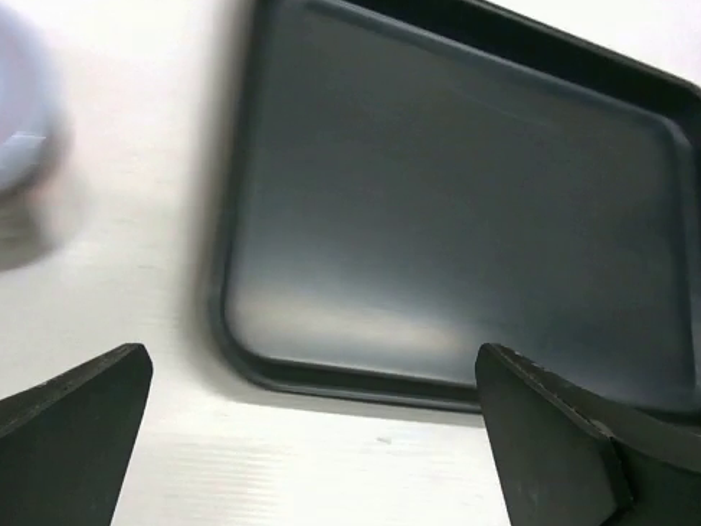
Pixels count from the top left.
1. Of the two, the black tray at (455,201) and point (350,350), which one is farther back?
The black tray at (455,201).
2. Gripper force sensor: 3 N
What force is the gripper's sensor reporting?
3 N
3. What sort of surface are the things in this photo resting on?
A pale, whitish tabletop
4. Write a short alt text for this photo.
A robot gripper's two dark fingers reach toward an empty black tray, with a blurry round object at the left edge.
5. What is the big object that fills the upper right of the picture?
It is an empty black tray with a raised rim and rounded corners.
